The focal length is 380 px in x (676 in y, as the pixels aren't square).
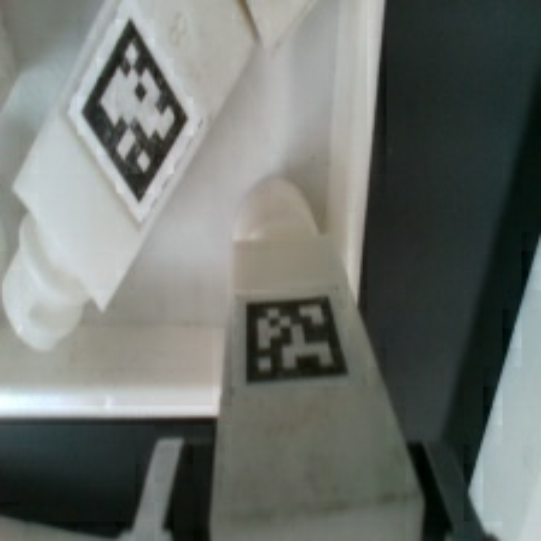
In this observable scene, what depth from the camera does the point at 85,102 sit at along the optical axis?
10.1 centimetres

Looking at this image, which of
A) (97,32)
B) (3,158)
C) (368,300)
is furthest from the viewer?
(368,300)

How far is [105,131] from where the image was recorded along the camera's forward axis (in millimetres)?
103

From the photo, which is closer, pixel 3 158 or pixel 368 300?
pixel 3 158

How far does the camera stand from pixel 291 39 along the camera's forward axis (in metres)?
0.131

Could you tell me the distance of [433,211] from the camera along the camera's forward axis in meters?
0.154

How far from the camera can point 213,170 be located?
0.139 meters

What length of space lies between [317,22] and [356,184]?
0.035 m

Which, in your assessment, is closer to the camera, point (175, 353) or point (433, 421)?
point (175, 353)

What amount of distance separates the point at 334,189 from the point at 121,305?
0.278ft

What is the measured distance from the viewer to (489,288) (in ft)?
0.538

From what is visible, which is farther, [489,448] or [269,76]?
[489,448]

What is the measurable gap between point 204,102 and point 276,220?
0.115 ft

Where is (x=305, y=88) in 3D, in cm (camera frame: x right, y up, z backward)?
(1.1, 3.6, -13.5)

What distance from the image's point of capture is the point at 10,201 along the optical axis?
13.5 centimetres

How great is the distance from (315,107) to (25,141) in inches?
3.95

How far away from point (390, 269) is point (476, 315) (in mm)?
43

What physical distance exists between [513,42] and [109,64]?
5.45 inches

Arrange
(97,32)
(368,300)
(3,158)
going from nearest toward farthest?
(97,32) → (3,158) → (368,300)

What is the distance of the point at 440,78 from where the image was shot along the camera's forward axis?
142mm

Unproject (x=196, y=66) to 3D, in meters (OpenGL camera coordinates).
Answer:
(-0.021, 0.030, -0.101)

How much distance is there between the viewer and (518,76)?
0.473 feet

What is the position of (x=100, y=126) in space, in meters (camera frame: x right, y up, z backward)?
(-0.047, 0.021, -0.103)
